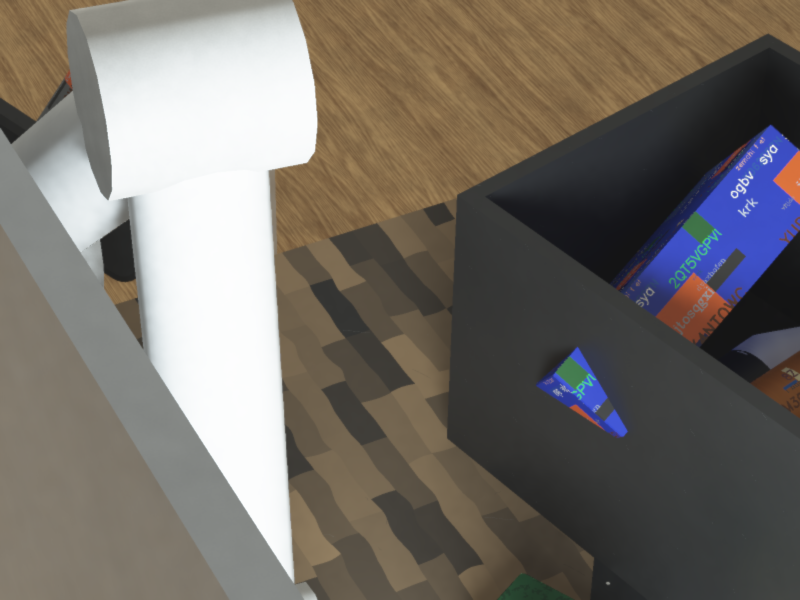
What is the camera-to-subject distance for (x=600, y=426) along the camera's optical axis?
138.7 cm

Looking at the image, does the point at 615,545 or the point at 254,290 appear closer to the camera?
the point at 254,290

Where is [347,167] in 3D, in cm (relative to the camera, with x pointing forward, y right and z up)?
(333.4, -8.1, 20.4)

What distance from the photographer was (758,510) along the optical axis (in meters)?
1.30

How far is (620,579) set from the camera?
4.744 ft

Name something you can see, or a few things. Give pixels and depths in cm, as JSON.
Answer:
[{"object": "box", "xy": [700, 259], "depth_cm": 138.9}]

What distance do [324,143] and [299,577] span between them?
1984 millimetres

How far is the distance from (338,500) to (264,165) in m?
0.54

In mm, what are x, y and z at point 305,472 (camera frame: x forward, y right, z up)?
(1520, -66, -121)

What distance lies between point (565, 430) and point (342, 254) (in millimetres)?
343

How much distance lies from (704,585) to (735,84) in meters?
0.38

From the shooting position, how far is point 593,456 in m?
1.41

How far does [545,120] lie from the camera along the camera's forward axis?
3.44 m

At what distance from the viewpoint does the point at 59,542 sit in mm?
859

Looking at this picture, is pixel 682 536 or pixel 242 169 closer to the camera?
pixel 242 169

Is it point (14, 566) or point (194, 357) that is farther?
point (194, 357)

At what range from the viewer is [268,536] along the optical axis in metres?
1.13

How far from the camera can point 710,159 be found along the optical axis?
156.7 cm
